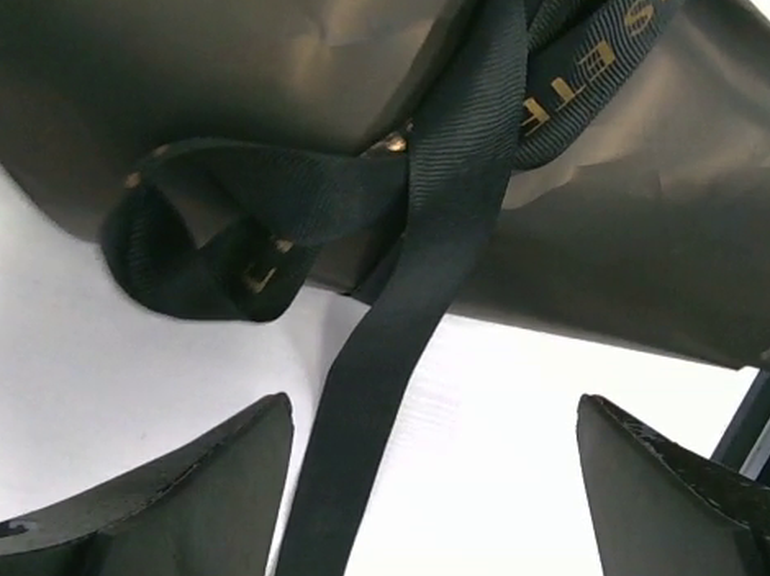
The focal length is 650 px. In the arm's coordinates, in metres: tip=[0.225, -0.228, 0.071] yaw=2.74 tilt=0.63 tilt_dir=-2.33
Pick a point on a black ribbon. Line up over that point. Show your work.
Black ribbon: pixel (551, 46)
Where the gripper would land: (399, 355)
Offset right in the image ≈ 0.024 m
Offset up in the image ≈ 0.077 m
Image right, in the arm's axes = (cos(yaw), sin(yaw)) = (cos(2.74), sin(2.74)) = (-0.920, 0.391)
Image up, in the arm's axes = (-sin(yaw), cos(yaw)) = (-0.391, -0.920)
Move = offset right × image right + offset up × image up = 0.024 × (-0.920, 0.391) + 0.077 × (-0.391, -0.920) = (-0.052, -0.061) m
Target = tip + move = (0.225, -0.228) + (-0.052, -0.061) = (0.173, -0.289) m
Distance to move = √((-0.052)² + (-0.061)²) = 0.080 m
Lined up already (within 0.02 m)? 0.080 ≥ 0.02, so no
